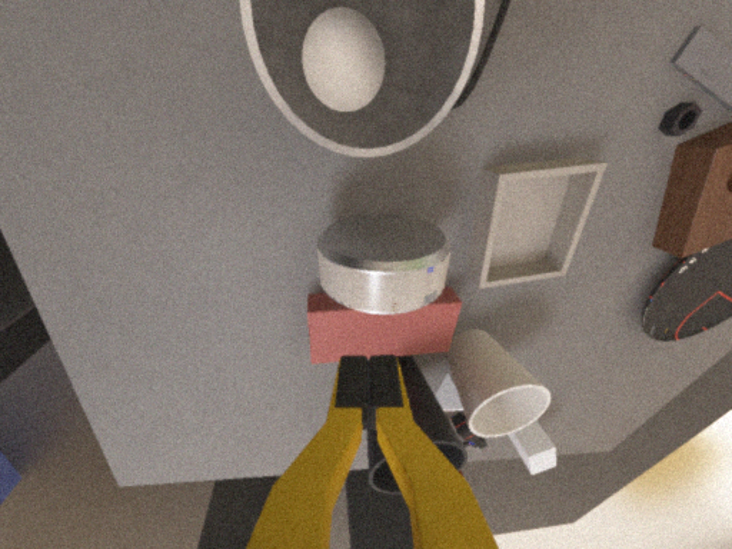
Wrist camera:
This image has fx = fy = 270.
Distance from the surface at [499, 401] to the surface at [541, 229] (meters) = 0.177
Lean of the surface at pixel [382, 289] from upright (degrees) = 78
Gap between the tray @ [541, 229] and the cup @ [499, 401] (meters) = 0.070
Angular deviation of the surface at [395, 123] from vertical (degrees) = 8
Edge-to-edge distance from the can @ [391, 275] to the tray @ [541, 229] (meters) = 0.045
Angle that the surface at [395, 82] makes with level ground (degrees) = 82
